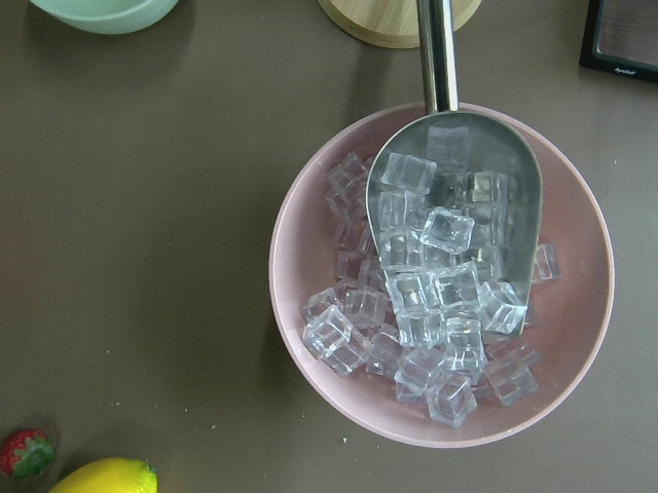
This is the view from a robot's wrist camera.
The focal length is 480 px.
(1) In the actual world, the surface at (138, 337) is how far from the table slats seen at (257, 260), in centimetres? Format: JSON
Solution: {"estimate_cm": null}
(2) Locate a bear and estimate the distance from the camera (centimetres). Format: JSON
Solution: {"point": null, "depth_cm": null}
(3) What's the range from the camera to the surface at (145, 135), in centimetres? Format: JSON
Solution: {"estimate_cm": 37.7}
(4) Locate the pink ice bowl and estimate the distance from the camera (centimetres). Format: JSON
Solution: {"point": [443, 278], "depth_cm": 28.0}
